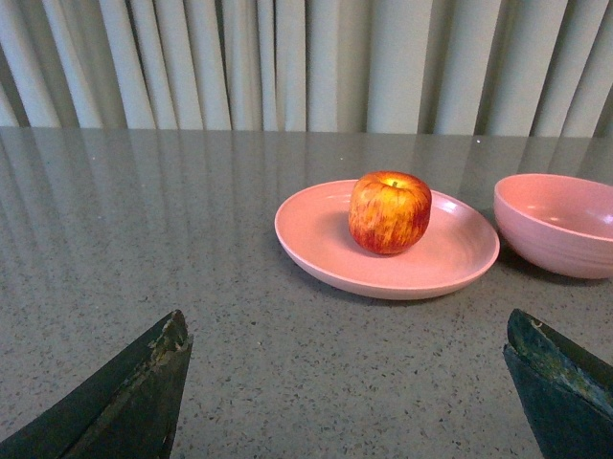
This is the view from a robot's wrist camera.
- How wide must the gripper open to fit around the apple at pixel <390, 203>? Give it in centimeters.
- Approximately 6.4 centimeters
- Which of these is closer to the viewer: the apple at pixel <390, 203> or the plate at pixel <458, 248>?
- The apple
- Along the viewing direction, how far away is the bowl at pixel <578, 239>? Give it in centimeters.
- Approximately 27.5 centimeters
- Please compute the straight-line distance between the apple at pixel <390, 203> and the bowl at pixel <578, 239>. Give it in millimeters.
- Approximately 137 millimeters
